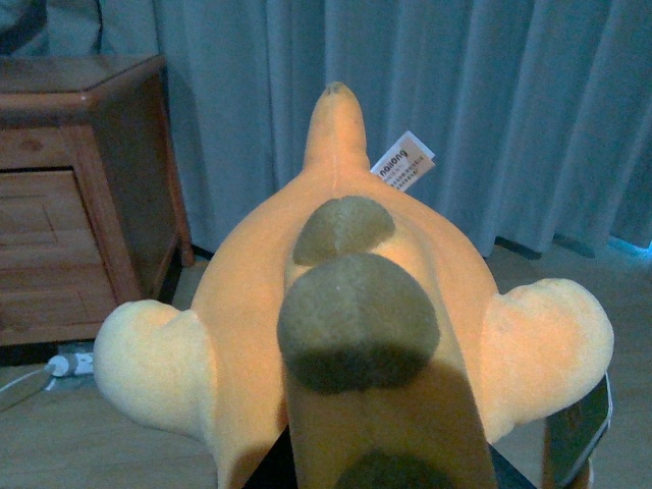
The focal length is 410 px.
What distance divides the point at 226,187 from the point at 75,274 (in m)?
0.416

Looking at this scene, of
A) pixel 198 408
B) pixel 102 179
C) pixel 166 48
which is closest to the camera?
pixel 198 408

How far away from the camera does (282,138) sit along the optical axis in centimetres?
88.1

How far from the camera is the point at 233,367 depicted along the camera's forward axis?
0.365 ft

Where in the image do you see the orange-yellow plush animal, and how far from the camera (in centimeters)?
(347, 336), 6.1 centimeters

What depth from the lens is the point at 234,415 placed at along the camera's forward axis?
10.6 centimetres

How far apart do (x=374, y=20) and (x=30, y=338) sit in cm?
85.1

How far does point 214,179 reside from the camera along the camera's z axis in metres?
0.957

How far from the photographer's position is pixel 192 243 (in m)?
1.060

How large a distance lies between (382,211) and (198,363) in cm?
7.1

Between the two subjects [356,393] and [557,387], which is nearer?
[356,393]

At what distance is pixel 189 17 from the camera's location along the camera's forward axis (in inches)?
30.25

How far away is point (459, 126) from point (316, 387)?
2.944ft

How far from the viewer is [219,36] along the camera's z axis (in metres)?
0.797

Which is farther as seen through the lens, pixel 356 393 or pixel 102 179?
pixel 102 179

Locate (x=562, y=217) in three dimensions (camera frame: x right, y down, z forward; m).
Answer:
(0.634, -0.083, 1.076)

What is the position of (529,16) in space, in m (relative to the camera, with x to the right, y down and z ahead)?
(0.390, -0.445, 0.769)

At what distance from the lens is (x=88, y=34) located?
2.571 feet
